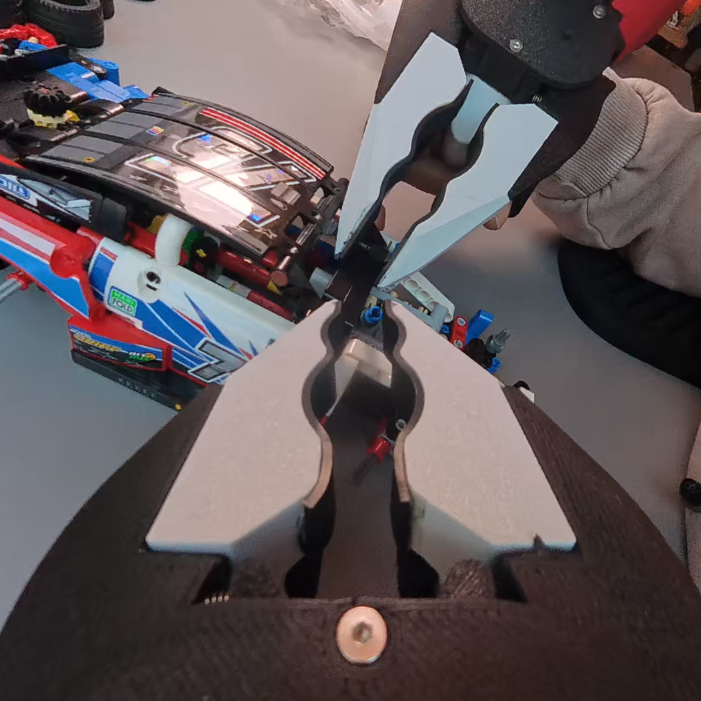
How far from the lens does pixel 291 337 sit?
4.43 inches

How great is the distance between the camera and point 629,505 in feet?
0.225

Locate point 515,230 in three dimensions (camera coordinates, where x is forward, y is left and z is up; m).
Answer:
(0.353, -0.142, 0.103)

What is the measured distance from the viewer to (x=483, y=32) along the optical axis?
0.563 ft

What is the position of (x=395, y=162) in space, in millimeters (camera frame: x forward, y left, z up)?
(168, -19, 76)

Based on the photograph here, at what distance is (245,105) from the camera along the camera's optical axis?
31.7 centimetres

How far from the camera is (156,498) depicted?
72 mm

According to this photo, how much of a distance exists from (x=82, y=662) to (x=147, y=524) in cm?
1.8

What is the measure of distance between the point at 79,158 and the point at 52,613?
0.134 meters

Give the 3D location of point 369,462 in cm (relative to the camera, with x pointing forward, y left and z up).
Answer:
(18.1, -0.9, -4.7)

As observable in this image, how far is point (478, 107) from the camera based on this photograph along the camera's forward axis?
19.7 centimetres

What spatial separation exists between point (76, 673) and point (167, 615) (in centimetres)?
1.0

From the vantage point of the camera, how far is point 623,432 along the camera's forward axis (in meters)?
0.254

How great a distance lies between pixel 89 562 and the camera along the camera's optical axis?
0.063 meters

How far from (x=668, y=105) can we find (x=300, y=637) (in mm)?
344

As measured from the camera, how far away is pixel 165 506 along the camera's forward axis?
7.0cm
